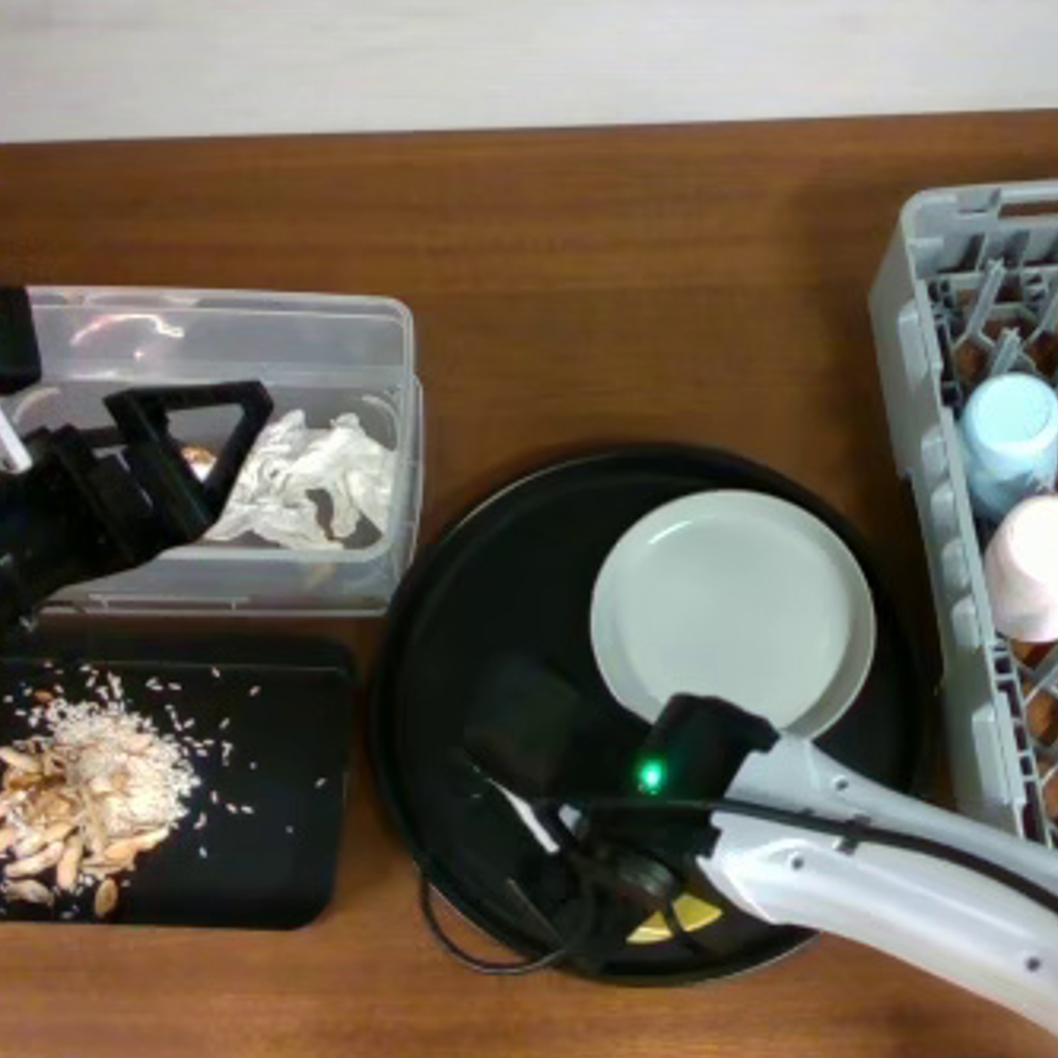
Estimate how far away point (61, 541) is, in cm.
60.9
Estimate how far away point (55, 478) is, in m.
0.604
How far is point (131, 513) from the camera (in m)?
0.611
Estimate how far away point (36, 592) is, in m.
0.607
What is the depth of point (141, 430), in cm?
59.7
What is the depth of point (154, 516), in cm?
61.6
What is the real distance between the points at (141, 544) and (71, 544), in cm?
3.2
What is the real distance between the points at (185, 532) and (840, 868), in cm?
30.1
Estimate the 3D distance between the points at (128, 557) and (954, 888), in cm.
35.6
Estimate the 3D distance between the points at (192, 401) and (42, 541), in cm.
8.5
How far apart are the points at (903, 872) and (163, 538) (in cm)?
33.5
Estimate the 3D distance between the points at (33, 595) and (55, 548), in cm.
2.2
